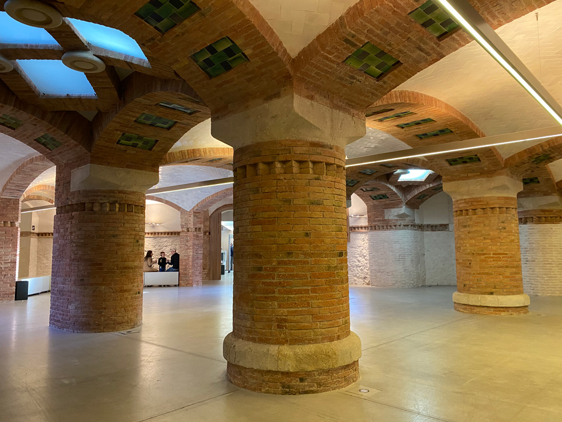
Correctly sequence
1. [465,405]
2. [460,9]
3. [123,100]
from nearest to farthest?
[460,9] → [465,405] → [123,100]

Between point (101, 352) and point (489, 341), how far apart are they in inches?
238

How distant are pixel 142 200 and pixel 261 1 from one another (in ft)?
18.5

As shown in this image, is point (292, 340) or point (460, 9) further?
point (292, 340)

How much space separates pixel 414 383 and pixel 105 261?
5.94 metres

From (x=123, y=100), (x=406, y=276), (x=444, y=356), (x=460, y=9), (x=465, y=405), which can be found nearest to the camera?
(x=460, y=9)

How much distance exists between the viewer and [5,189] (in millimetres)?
12875

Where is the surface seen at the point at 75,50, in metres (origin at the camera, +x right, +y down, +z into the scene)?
(-2.81, -2.20, 5.79)

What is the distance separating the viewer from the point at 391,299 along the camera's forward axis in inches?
498

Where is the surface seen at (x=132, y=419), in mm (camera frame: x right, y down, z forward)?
(-1321, 1853, 3768)

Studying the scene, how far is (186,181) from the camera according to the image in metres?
16.3

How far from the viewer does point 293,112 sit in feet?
15.5

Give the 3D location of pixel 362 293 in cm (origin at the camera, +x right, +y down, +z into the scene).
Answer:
(283, 285, 1473)

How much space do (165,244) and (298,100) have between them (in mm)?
17377

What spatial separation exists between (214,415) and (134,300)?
511 cm

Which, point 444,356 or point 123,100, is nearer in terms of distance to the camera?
point 444,356

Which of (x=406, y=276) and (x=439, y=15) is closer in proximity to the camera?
(x=439, y=15)

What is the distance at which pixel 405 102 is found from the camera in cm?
708

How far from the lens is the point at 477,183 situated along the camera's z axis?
33.0 ft

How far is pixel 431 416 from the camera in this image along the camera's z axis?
375 cm

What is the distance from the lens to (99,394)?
445 centimetres

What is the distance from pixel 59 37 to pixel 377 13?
4.13 m

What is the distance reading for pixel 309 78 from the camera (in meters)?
4.82
